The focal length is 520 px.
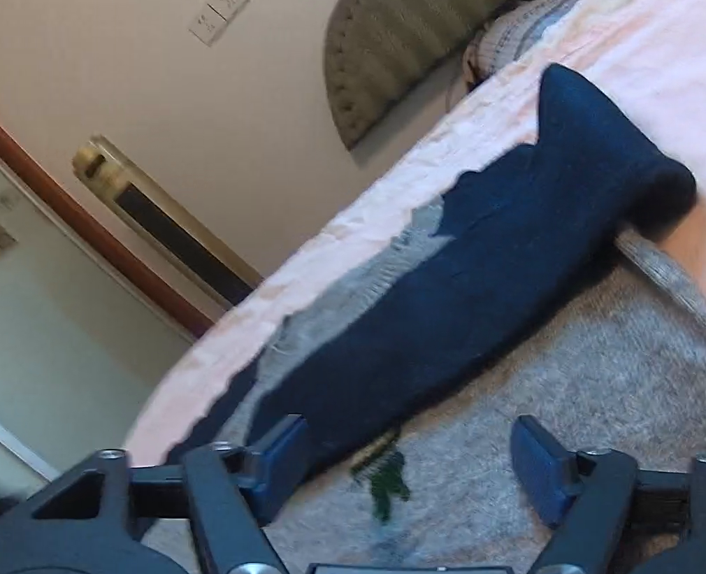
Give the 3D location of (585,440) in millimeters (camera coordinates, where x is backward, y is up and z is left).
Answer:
(-122, -40, -60)

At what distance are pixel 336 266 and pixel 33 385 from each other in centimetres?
99.3

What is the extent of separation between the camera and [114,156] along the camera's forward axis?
1.23 meters

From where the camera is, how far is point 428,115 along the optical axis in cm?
128.8

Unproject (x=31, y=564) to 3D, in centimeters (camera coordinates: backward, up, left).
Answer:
(-5.2, -3.5, 4.4)

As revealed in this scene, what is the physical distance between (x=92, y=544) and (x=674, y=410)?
0.12 metres

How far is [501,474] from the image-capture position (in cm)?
14.3

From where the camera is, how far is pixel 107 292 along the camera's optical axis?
4.854 feet

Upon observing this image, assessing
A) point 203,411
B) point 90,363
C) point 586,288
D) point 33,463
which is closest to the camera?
point 586,288

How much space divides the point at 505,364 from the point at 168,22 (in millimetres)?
1429

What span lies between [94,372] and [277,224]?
0.65 meters

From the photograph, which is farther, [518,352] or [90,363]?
[90,363]

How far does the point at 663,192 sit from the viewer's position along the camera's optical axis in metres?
0.15

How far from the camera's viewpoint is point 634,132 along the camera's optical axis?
17.1cm

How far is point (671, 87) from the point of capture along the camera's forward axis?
0.20 m

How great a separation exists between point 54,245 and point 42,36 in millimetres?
657

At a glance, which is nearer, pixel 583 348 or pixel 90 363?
pixel 583 348

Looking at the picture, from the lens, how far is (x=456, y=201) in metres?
0.34

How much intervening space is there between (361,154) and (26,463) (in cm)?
111.1

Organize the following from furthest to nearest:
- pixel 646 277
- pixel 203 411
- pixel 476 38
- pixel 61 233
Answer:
pixel 61 233 → pixel 476 38 → pixel 203 411 → pixel 646 277

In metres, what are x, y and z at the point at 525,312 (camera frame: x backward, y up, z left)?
(-0.176, -0.009, -0.061)

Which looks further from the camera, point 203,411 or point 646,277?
point 203,411

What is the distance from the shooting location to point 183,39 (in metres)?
1.26
